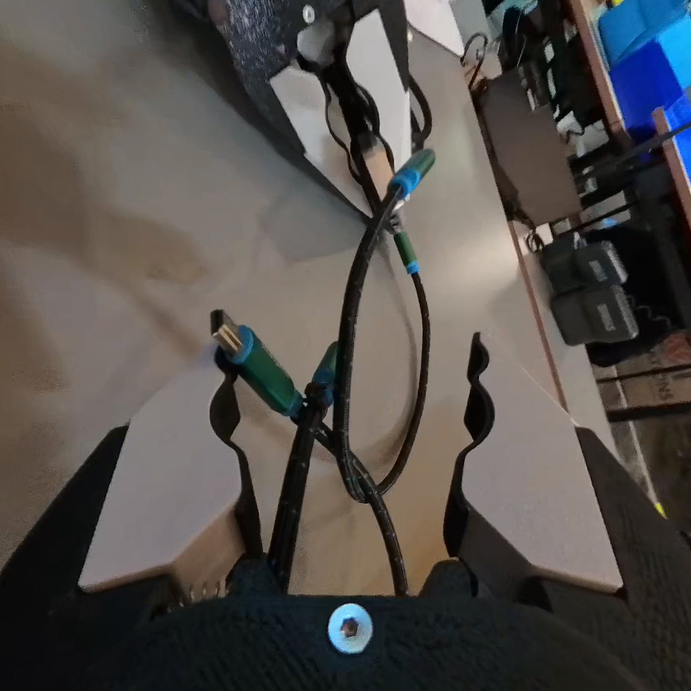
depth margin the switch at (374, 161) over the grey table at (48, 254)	7 cm.
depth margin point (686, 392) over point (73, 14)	291 cm.
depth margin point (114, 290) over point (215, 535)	11 cm.
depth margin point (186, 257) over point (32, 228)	4 cm.
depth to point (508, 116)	61 cm.
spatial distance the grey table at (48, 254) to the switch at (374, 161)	17 cm.
